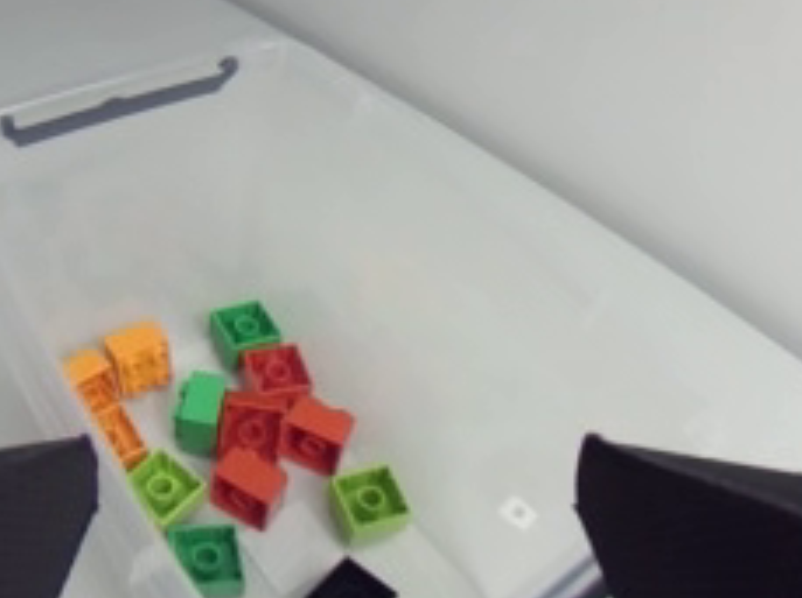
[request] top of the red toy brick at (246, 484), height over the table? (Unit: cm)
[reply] 3.6
